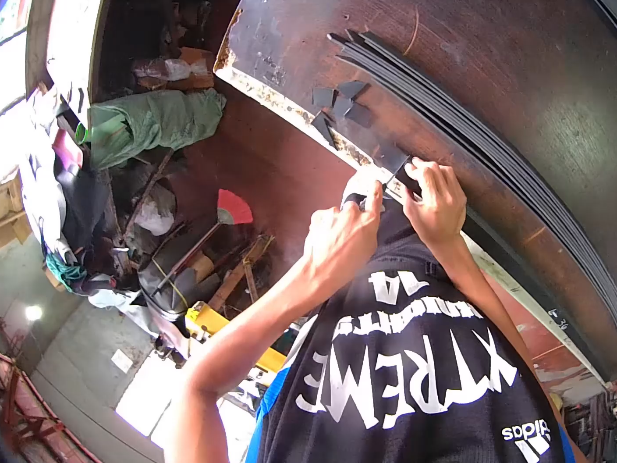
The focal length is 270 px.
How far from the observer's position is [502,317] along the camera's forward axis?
0.977ft

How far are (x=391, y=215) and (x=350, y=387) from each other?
1.203 feet

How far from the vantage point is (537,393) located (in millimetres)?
161

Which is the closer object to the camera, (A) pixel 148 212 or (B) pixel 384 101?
(B) pixel 384 101

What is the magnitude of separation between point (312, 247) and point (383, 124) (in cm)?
20.9

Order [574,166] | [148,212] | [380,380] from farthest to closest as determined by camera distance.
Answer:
[148,212] > [574,166] > [380,380]

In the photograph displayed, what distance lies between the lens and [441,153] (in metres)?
0.345

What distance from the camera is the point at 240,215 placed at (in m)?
1.742

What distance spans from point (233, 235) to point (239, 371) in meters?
1.676

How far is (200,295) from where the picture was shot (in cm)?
148.3

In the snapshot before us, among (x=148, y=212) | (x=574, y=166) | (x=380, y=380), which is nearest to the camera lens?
(x=380, y=380)

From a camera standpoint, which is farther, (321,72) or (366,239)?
(321,72)

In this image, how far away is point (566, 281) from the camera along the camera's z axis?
34.9 centimetres

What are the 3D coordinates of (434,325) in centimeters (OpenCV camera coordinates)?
(12.5, 9.8, 24.2)

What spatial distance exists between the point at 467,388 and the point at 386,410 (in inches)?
2.83

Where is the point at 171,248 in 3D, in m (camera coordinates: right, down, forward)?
(-1.264, 0.160, 2.235)

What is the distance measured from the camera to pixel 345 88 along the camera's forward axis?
0.348m

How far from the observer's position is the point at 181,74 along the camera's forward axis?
3.483 ft

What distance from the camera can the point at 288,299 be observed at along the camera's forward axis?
0.948 feet

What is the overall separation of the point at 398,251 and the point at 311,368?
25.4cm

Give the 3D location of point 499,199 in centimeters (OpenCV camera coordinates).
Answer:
(29.0, -4.9, 33.6)

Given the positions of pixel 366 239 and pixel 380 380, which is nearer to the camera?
pixel 380 380

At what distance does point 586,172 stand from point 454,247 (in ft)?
0.850
